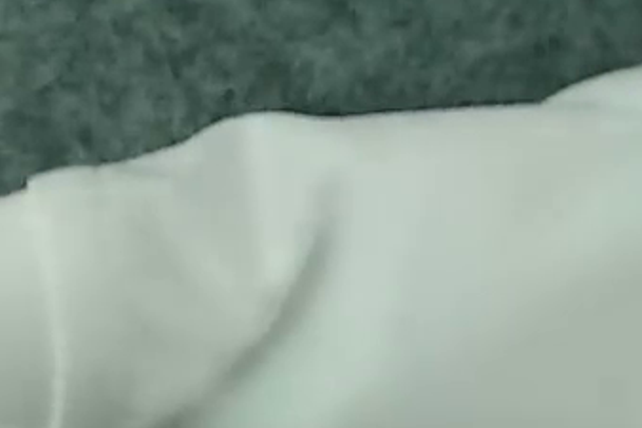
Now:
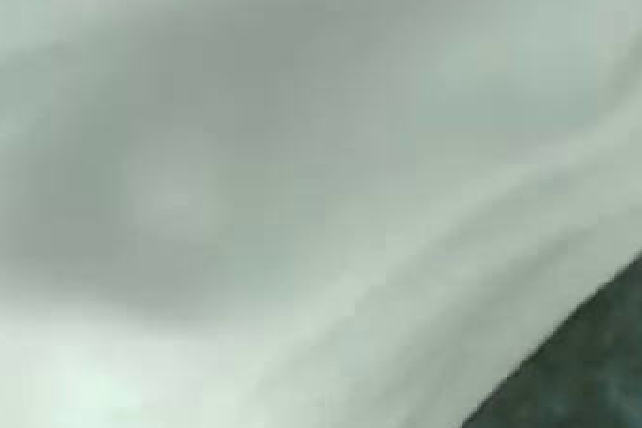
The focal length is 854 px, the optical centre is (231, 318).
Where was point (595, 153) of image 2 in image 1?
out of view
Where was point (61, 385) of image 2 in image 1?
out of view
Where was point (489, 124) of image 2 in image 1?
out of view
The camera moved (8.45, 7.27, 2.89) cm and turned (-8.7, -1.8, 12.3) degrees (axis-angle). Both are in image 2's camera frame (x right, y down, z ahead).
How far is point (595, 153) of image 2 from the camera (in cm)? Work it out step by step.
Same point in image 1: out of view, so can't triangulate
Depth by eye ≈ 13.5 cm
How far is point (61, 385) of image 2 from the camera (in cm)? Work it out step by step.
Same point in image 1: out of view, so can't triangulate
Depth by eye ≈ 14.9 cm
